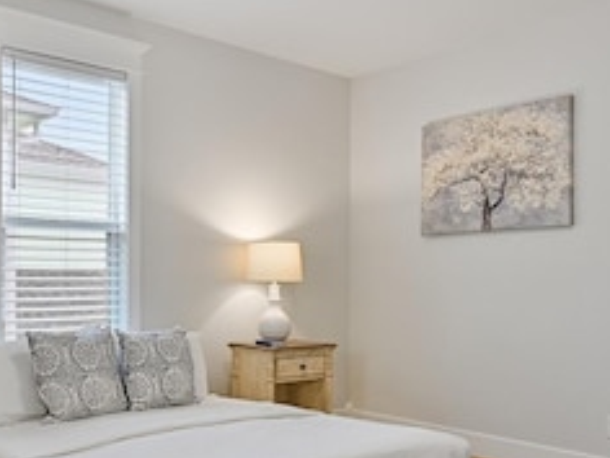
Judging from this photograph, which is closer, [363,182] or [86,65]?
[86,65]

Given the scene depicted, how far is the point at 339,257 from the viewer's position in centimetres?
516

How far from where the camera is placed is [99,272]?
12.2 ft

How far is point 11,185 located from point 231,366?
173 centimetres

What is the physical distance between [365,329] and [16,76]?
292cm

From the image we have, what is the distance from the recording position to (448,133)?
4.67m

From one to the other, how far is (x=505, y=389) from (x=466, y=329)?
0.43m

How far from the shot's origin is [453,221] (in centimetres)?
460

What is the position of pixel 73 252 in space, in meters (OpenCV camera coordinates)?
(-1.25, 0.13, 3.63)

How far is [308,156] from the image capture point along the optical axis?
4.97 meters

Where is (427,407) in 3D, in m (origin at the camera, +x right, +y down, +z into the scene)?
(0.78, 1.20, 4.72)

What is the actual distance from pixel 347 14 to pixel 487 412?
8.24 ft

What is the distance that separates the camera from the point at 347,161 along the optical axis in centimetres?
527

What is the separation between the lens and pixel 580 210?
4.12 metres

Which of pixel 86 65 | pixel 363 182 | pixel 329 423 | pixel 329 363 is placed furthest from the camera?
pixel 363 182

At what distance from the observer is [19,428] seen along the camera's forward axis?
2.63m

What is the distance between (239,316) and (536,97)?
2171 mm

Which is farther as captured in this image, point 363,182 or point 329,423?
point 363,182

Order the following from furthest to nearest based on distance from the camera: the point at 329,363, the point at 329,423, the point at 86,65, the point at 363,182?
1. the point at 363,182
2. the point at 329,363
3. the point at 86,65
4. the point at 329,423

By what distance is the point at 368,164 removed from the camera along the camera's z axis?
517 centimetres

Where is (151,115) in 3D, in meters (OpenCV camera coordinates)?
(-0.91, -0.64, 4.02)

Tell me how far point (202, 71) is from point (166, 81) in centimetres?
30
